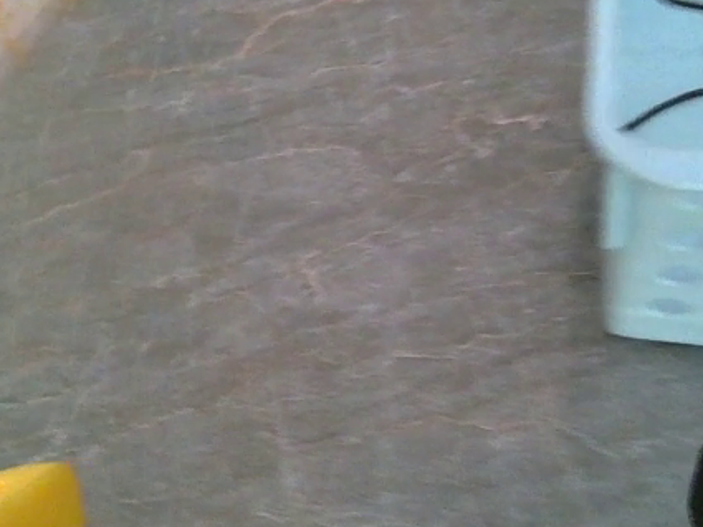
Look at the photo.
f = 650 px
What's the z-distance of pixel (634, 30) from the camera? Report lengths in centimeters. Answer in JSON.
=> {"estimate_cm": 27.1}
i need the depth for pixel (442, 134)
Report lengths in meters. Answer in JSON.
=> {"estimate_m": 0.265}
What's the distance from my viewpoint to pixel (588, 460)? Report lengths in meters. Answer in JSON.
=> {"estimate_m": 0.175}
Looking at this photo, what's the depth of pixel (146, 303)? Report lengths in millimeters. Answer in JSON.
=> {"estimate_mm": 244}
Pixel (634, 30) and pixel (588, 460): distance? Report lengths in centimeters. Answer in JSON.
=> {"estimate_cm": 19.0}
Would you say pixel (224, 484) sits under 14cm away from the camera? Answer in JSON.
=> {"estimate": false}
